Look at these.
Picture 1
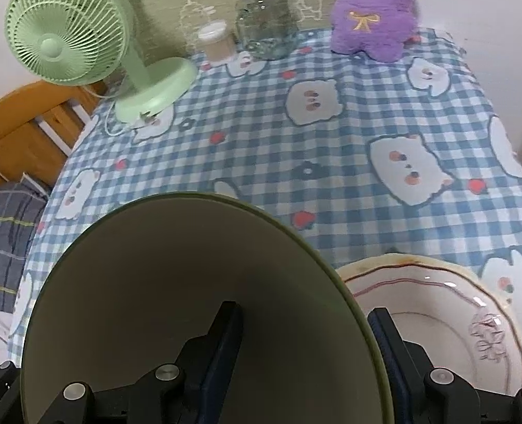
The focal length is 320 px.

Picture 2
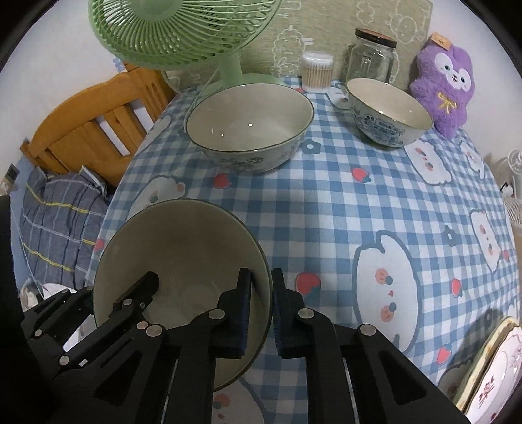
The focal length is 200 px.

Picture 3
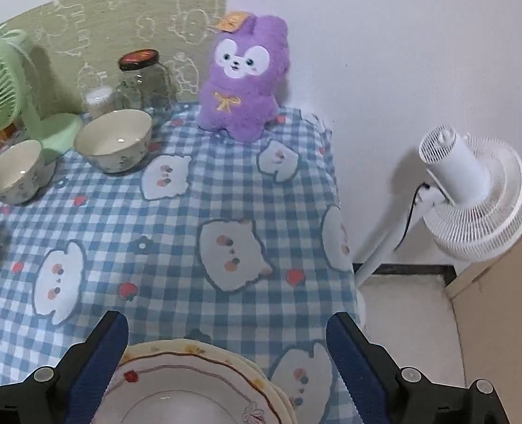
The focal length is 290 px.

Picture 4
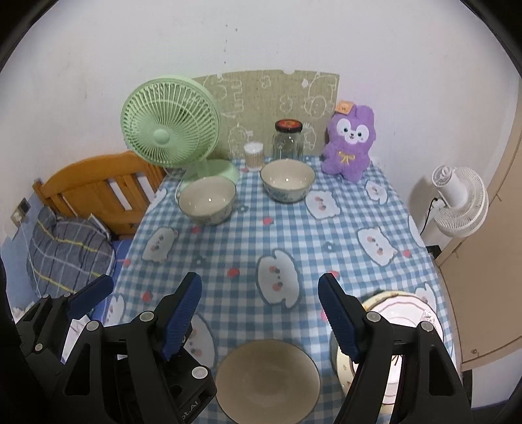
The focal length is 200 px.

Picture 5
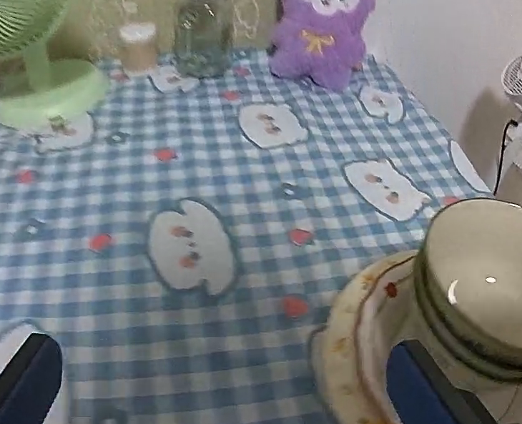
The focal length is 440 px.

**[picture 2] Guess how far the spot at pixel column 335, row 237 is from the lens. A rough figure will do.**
7 in.

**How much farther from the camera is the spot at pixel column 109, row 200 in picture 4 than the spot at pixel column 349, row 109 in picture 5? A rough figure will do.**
5 in.

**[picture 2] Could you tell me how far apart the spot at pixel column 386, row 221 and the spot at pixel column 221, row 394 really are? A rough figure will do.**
9 in.

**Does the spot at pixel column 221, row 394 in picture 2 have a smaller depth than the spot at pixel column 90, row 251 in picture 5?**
Yes.

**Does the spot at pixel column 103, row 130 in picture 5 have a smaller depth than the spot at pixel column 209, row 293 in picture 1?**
No.

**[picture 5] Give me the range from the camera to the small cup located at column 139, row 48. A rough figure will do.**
22 in.

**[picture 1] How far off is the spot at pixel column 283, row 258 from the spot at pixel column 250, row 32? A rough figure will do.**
18 in.

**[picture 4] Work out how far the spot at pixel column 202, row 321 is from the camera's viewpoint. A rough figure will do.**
12 in.

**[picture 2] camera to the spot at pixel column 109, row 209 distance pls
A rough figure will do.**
9 in.

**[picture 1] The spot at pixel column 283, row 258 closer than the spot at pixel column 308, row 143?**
Yes.

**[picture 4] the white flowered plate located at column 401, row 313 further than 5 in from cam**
Yes.

